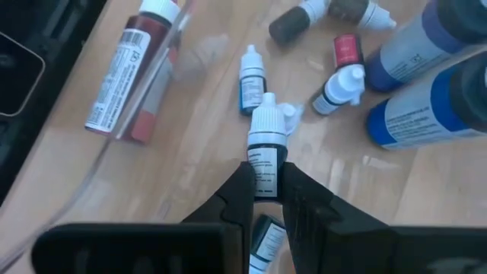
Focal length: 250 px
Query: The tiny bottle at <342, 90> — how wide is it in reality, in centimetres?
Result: approx. 1.9 centimetres
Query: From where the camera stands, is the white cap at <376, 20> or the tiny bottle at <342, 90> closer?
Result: the tiny bottle
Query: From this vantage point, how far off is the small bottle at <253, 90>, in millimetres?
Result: approx. 152 millimetres
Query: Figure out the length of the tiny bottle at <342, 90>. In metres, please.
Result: approx. 0.035 metres
